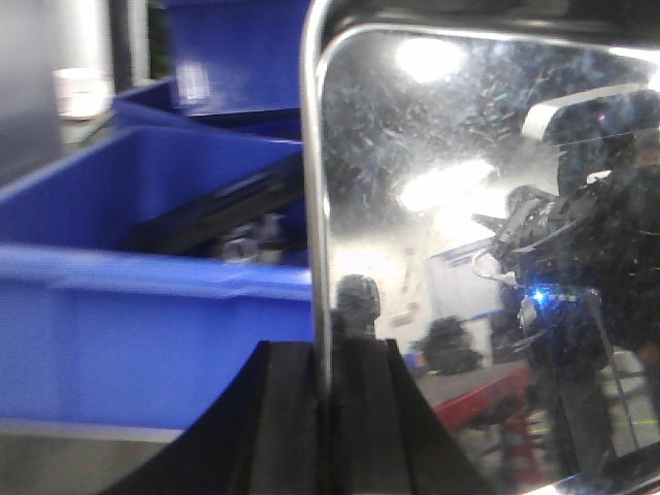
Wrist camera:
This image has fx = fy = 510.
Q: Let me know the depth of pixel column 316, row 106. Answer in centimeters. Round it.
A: 14 centimeters
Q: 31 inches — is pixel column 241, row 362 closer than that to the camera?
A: yes
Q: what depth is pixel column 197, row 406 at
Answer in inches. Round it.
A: 17 inches
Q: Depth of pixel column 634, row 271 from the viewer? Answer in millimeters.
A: 164 millimeters
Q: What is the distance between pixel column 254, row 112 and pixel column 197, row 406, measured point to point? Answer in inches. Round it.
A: 22 inches
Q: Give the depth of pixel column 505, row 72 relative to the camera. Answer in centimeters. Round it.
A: 15 centimeters
